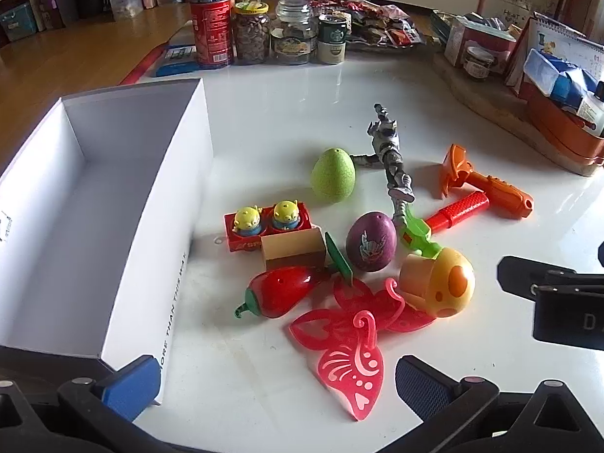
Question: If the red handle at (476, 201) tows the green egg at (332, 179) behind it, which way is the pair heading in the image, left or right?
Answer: right

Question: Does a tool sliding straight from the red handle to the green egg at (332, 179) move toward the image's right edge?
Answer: no

